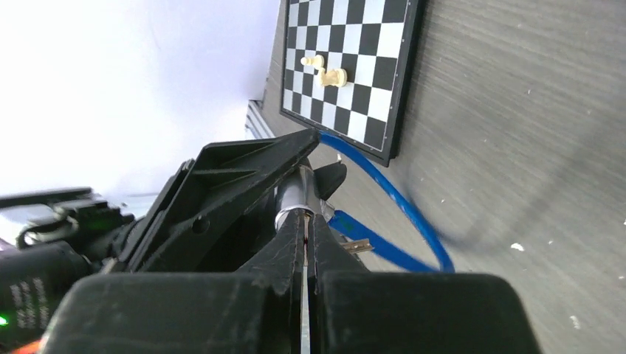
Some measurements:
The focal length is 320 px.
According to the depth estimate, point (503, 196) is 28.2cm from the camera.
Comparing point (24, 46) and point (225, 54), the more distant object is point (225, 54).
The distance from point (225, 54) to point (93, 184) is 45.1cm.
